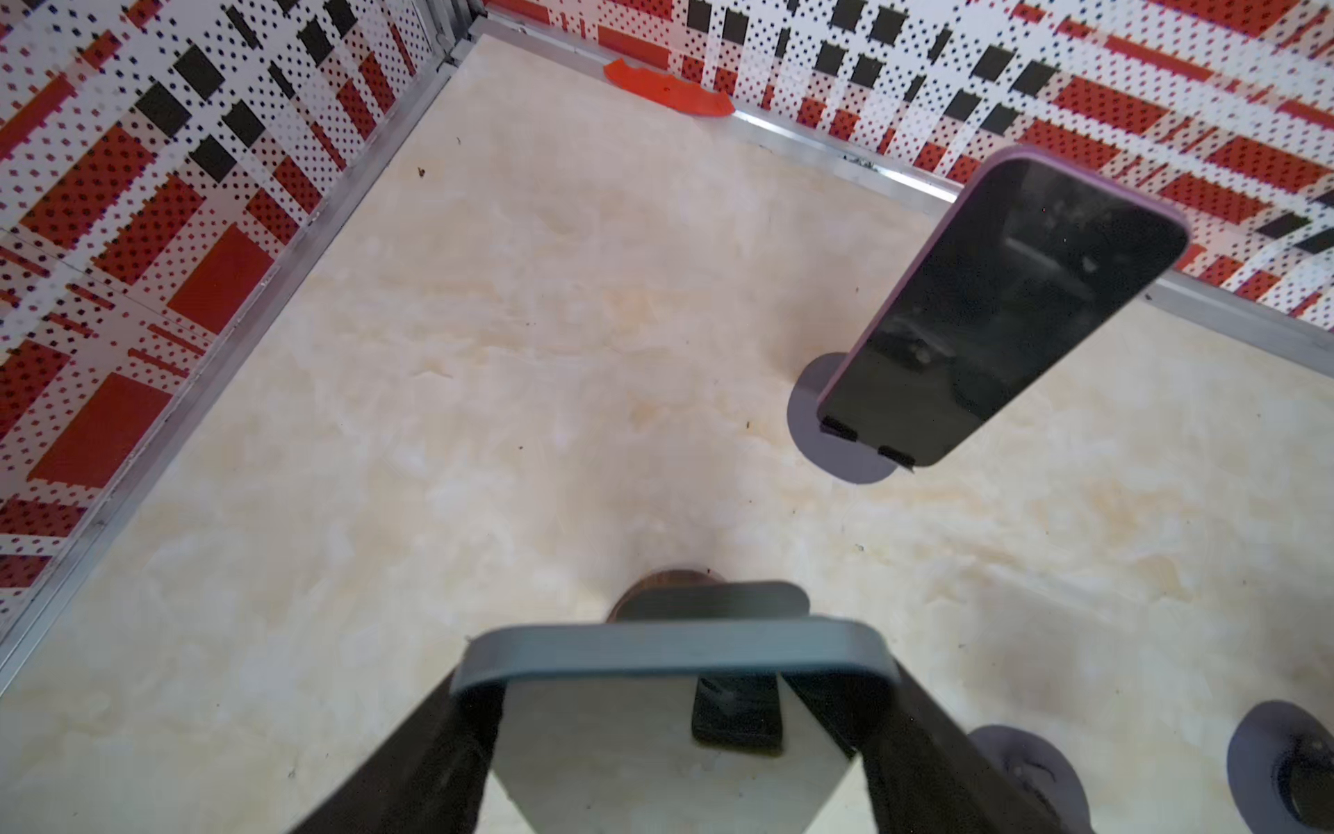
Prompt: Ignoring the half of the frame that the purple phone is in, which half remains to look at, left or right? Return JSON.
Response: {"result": "left"}

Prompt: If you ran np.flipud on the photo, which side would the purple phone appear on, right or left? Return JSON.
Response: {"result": "right"}

